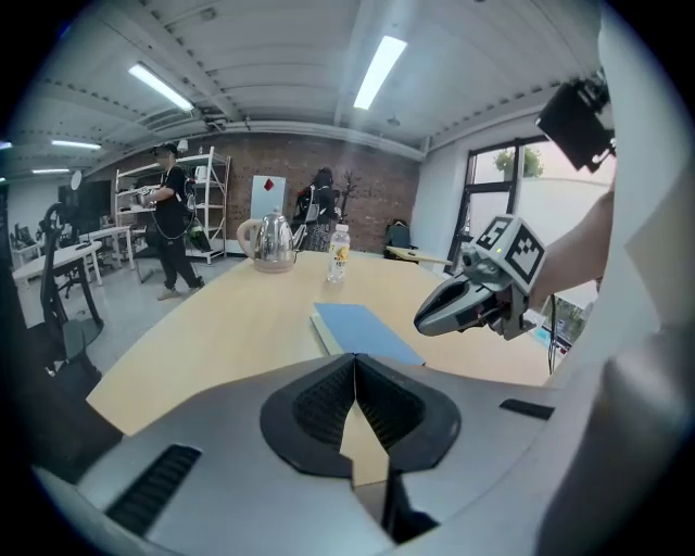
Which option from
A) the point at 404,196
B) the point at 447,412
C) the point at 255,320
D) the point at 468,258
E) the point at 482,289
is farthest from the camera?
the point at 404,196

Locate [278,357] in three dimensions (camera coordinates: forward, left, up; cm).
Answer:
(23.8, 11.8, -13.3)

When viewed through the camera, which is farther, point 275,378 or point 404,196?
point 404,196

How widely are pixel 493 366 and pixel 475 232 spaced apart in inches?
111.83

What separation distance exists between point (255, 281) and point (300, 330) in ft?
0.904

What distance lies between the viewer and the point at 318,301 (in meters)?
0.433

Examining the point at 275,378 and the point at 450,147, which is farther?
the point at 450,147

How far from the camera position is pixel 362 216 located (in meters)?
3.269

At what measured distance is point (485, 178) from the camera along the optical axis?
1.985m

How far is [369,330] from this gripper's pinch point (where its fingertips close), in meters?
0.217

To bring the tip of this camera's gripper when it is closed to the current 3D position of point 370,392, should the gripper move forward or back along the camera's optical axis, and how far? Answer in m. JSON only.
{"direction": "back", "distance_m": 0.021}

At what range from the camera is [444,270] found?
9.070ft

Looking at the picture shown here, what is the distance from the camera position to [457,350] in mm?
307

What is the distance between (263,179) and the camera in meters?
2.225

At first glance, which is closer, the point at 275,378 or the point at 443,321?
the point at 275,378

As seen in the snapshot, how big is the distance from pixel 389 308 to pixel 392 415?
39.1 centimetres

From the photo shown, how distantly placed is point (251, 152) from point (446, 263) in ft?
12.495

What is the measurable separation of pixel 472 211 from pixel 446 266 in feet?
3.532

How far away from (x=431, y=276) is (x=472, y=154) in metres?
3.025

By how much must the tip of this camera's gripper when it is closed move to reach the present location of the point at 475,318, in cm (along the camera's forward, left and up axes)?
(6.3, -14.5, 0.1)

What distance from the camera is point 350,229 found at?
3308mm

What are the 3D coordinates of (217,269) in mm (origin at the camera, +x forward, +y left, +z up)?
(2320, 2257, 110)

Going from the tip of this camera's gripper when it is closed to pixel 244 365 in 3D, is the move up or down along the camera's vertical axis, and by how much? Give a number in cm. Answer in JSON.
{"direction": "down", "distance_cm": 8.4}

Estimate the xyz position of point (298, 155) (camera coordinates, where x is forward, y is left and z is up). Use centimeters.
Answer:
(263.9, 102.0, 230.6)

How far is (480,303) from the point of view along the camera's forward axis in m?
0.165

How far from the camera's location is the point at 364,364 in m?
0.097

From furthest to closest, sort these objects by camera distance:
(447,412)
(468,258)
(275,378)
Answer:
(468,258), (275,378), (447,412)
